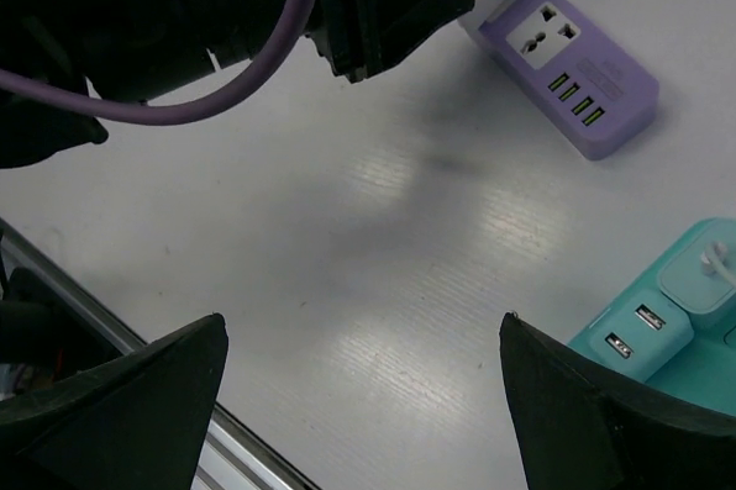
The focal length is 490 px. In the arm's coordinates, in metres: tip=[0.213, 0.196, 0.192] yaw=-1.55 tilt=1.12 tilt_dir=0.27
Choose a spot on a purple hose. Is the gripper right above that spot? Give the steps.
Purple hose: at (300, 1)
Where the gripper would land: (503, 343)
Gap right in the image ≈ -0.019 m
Gap up in the image ≈ 0.111 m
Image right, in the arm's axes = (cos(yaw), sin(yaw)) = (cos(-1.55), sin(-1.55)) = (0.021, -1.000)
Image up, in the arm's axes = (-sin(yaw), cos(yaw)) = (1.000, 0.021)
Move = gap right · image right + gap up · image up = -0.019 · (0.021, -1.000) + 0.111 · (1.000, 0.021) = (0.111, 0.021) m
Target = tip + move = (0.213, 0.196) + (0.111, 0.021) = (0.324, 0.217) m
Length of the move = √(0.111² + 0.021²) = 0.113 m
Lined up (within 0.02 m)? 0.113 ≥ 0.02, so no
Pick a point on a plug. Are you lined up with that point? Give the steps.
Plug: at (637, 335)
Where the gripper would land: (503, 343)
Gap right in the image ≈ 0.076 m
Gap up in the image ≈ 0.000 m
Image right, in the arm's axes = (cos(yaw), sin(yaw)) = (cos(-1.55), sin(-1.55)) = (0.021, -1.000)
Image up, in the arm's axes = (-sin(yaw), cos(yaw)) = (1.000, 0.021)
Move = gap right · image right + gap up · image up = 0.076 · (0.021, -1.000) + 0.000 · (1.000, 0.021) = (0.002, -0.076) m
Target = tip + move = (0.213, 0.196) + (0.002, -0.076) = (0.215, 0.120) m
Length of the move = √(0.002² + (-0.076)²) = 0.076 m
Lined up (within 0.02 m)? 0.076 ≥ 0.02, so no
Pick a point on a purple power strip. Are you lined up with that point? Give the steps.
Purple power strip: at (621, 91)
Where the gripper would land: (503, 343)
Gap right in the image ≈ 0.080 m
Gap up in the image ≈ 0.139 m
Image right, in the arm's axes = (cos(yaw), sin(yaw)) = (cos(-1.55), sin(-1.55)) = (0.021, -1.000)
Image up, in the arm's axes = (-sin(yaw), cos(yaw)) = (1.000, 0.021)
Move = gap right · image right + gap up · image up = 0.080 · (0.021, -1.000) + 0.139 · (1.000, 0.021) = (0.141, -0.077) m
Target = tip + move = (0.213, 0.196) + (0.141, -0.077) = (0.354, 0.119) m
Length of the move = √(0.141² + (-0.077)²) = 0.161 m
Lined up (within 0.02 m)? 0.161 ≥ 0.02, so no
